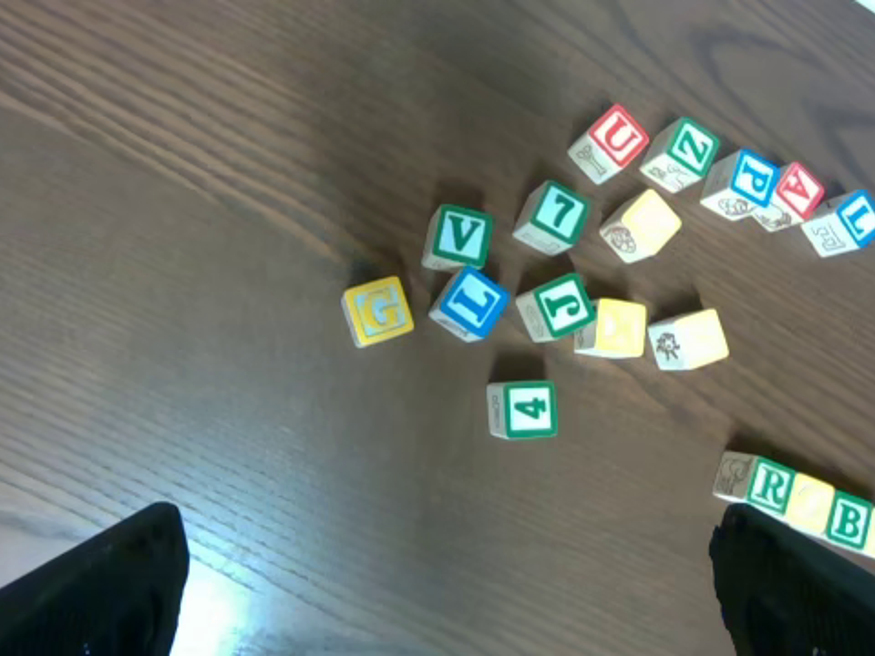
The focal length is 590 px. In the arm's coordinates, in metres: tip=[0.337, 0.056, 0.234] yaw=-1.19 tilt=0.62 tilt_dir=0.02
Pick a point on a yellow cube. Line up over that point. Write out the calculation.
Yellow cube: at (609, 338)
Spot straight below the gripper: (337, 438)
Error right in the picture ≈ 0.149 m
Error up in the picture ≈ 0.058 m
Picture right, in the arm's axes = (cos(yaw), sin(yaw)) = (cos(-1.19), sin(-1.19)) = (0.372, -0.928)
Picture up, in the arm's axes = (-sin(yaw), cos(yaw)) = (0.928, 0.372)
Move = error right × picture right + error up × picture up = 0.149 × (0.372, -0.928) + 0.058 × (0.928, 0.372) = (0.109, -0.117) m
New position = tip + move = (0.337, 0.056) + (0.109, -0.117) = (0.446, -0.061) m
Length of the move = √(0.109² + (-0.117)²) = 0.160 m
Lined up already (within 0.02 m)? 0.160 ≥ 0.02, so no
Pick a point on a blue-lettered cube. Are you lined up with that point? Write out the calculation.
Blue-lettered cube: at (467, 310)
Spot straight below the gripper: (337, 438)
Error right in the picture ≈ 0.065 m
Error up in the picture ≈ 0.070 m
Picture right, in the arm's axes = (cos(yaw), sin(yaw)) = (cos(-1.19), sin(-1.19)) = (0.372, -0.928)
Picture up, in the arm's axes = (-sin(yaw), cos(yaw)) = (0.928, 0.372)
Move = error right × picture right + error up × picture up = 0.065 × (0.372, -0.928) + 0.070 × (0.928, 0.372) = (0.089, -0.034) m
New position = tip + move = (0.337, 0.056) + (0.089, -0.034) = (0.426, 0.022) m
Length of the move = √(0.089² + (-0.034)²) = 0.095 m
Lined up (within 0.02 m)? 0.095 ≥ 0.02, so no
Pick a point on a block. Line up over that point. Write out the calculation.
Block: at (642, 226)
Spot straight below the gripper: (337, 438)
Error right in the picture ≈ 0.171 m
Error up in the picture ≈ 0.124 m
Picture right, in the arm's axes = (cos(yaw), sin(yaw)) = (cos(-1.19), sin(-1.19)) = (0.372, -0.928)
Picture up, in the arm's axes = (-sin(yaw), cos(yaw)) = (0.928, 0.372)
Move = error right × picture right + error up × picture up = 0.171 × (0.372, -0.928) + 0.124 × (0.928, 0.372) = (0.179, -0.113) m
New position = tip + move = (0.337, 0.056) + (0.179, -0.113) = (0.516, -0.057) m
Length of the move = √(0.179² + (-0.113)²) = 0.212 m
Lined up already (within 0.02 m)? 0.212 ≥ 0.02, so no
